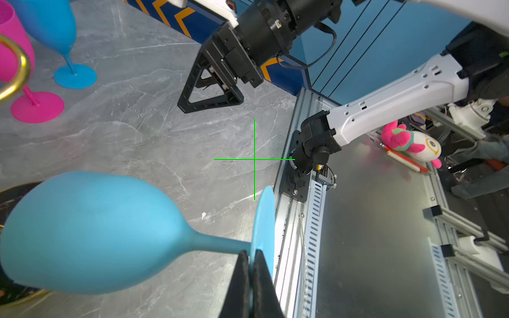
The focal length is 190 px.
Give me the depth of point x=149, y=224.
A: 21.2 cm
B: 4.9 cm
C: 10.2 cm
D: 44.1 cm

C: 10.2 cm

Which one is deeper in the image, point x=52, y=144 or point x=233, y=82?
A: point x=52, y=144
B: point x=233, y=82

A: point x=52, y=144

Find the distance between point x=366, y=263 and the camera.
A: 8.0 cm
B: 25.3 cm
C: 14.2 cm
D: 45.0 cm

D: 45.0 cm

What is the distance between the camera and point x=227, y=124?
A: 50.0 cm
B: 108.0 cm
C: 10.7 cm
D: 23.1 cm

A: 50.0 cm

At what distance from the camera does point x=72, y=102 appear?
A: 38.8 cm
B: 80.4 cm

A: 38.8 cm

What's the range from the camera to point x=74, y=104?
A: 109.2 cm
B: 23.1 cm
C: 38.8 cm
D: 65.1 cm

C: 38.8 cm

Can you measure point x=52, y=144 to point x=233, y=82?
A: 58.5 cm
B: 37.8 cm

B: 37.8 cm

